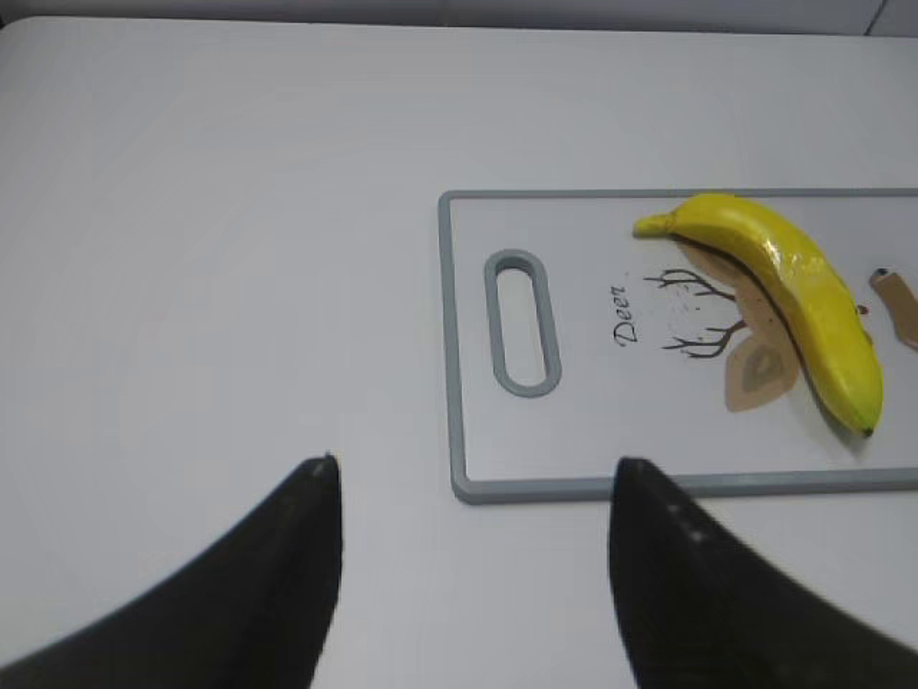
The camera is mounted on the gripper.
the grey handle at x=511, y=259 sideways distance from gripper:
3cm right
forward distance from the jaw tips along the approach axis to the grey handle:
35cm
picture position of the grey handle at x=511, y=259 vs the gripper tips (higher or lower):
higher
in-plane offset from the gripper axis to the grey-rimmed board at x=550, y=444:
4cm right and 13cm down
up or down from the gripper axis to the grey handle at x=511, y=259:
down
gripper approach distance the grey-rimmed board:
24cm
